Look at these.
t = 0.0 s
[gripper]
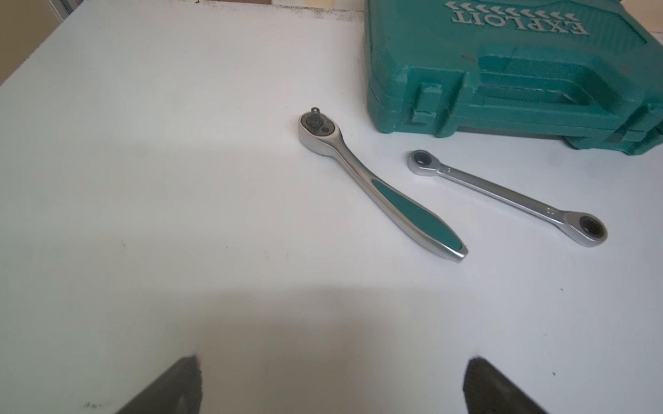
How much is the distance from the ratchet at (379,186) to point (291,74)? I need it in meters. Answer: 0.160 meters.
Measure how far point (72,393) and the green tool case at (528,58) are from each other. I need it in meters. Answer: 0.349 meters.
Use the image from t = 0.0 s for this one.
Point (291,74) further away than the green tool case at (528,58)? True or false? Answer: True.
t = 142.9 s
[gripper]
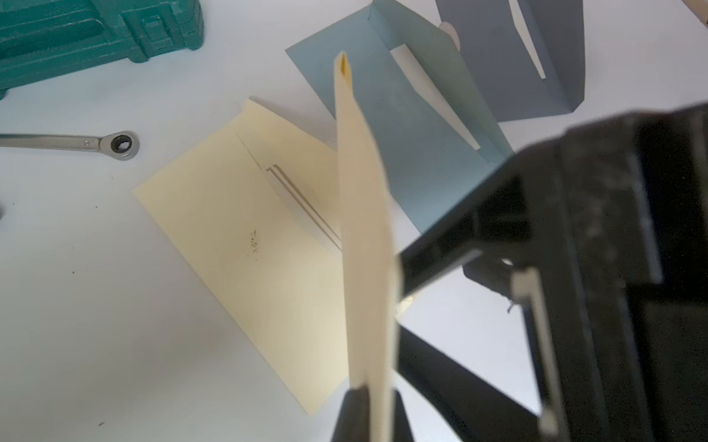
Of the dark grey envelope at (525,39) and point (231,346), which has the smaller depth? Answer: Point (231,346).
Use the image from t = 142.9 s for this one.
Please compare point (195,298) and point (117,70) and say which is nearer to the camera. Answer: Point (195,298).
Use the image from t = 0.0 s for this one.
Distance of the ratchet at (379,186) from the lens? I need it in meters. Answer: 0.194 meters.
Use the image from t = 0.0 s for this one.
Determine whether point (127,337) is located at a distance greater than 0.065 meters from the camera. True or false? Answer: True.
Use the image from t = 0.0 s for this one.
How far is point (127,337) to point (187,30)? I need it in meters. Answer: 0.308 meters.
